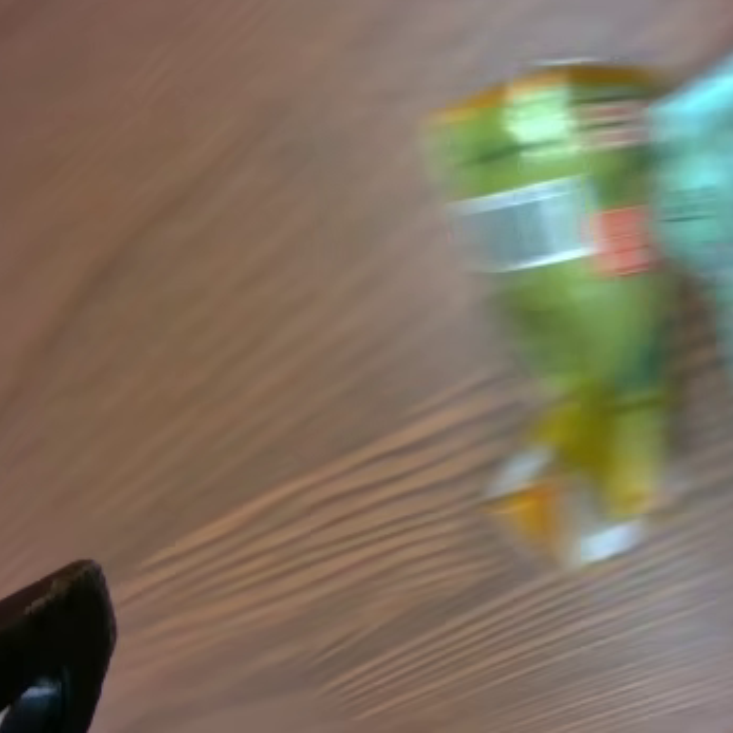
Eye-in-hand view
The left-right offset of the barcode at <522, 224> with respect to the end effector is 2.0 centimeters right.
Pointing the TCP at the barcode at <522, 224> means moving it in the image up.
The barcode at <522, 224> lies ahead of the gripper tips, along the gripper axis, by 9.6 centimeters.
